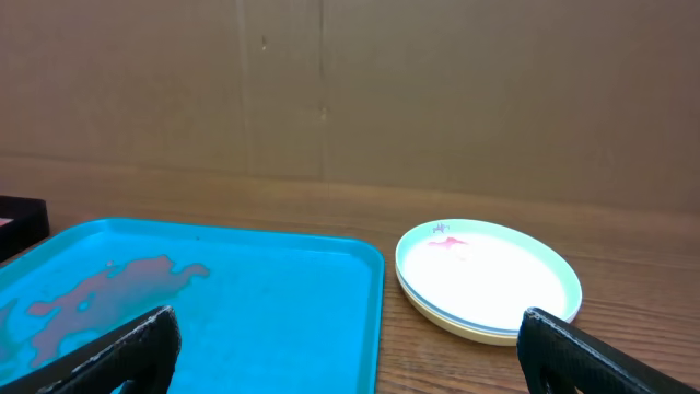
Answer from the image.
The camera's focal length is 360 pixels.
I want to know how far the teal tray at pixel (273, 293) is from the camera. Use m. Format: JSON
=> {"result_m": 0.371}
How far do the fingertips need to slide left or right to match up with the teal tray? Use m. Format: JSON Use signs: + is right.
=> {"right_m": -0.078}
